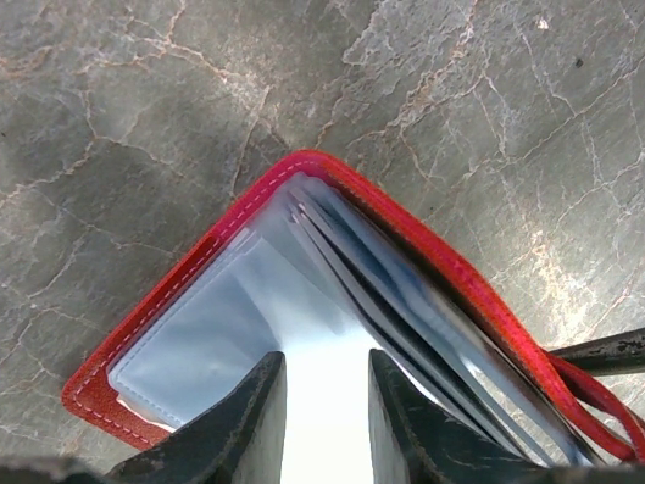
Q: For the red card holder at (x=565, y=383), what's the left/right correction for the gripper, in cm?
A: Looks like 5.6 centimeters to the right.
